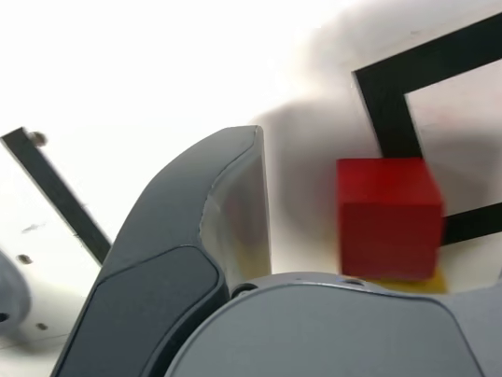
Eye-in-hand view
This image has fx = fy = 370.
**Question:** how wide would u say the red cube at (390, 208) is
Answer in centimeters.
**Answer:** Probably around 3.8 cm.

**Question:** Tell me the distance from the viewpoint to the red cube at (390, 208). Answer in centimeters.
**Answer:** 14.0 cm from the camera.

